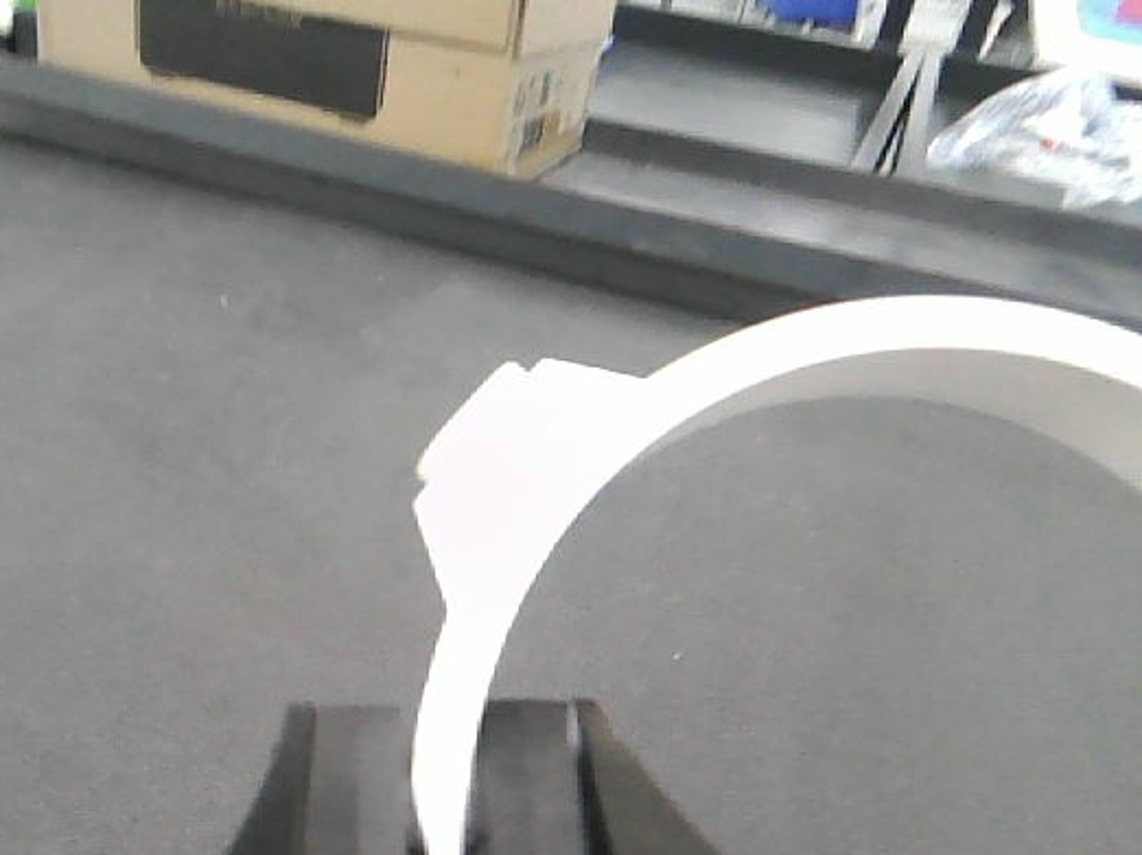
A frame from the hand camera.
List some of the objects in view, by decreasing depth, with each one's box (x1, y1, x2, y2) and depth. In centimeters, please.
- clear plastic bag: [928, 68, 1142, 208]; 131.9 cm
- cardboard box: [39, 0, 613, 175]; 86.5 cm

